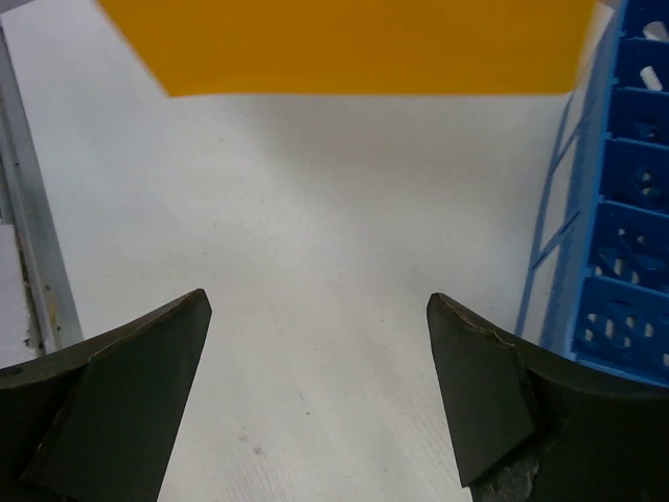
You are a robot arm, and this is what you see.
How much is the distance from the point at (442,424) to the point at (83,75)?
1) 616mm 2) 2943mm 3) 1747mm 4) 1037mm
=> 1
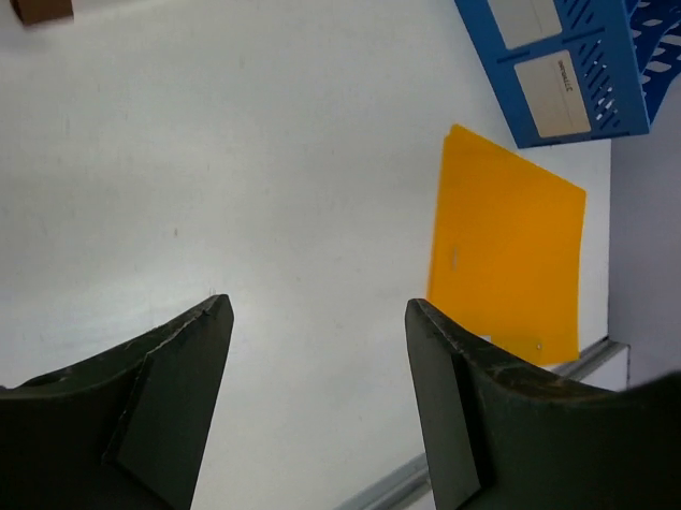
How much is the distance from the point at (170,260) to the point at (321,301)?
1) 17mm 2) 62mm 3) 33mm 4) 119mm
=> 4
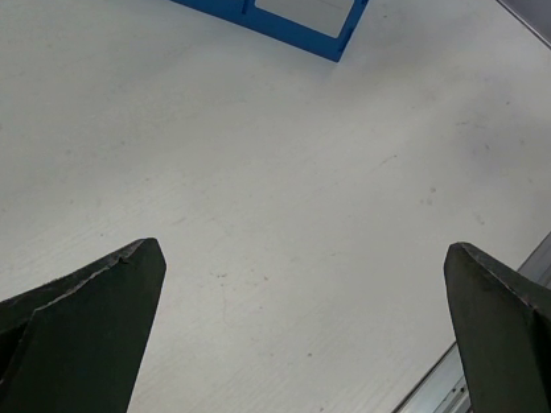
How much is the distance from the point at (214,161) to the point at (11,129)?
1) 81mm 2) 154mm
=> 2
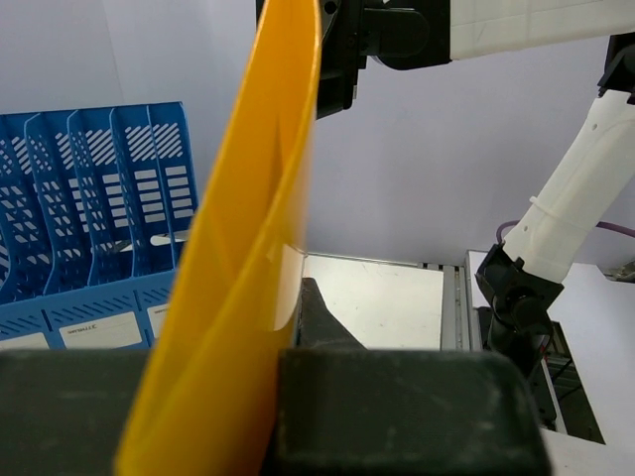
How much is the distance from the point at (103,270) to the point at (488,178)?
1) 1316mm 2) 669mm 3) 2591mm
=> 2
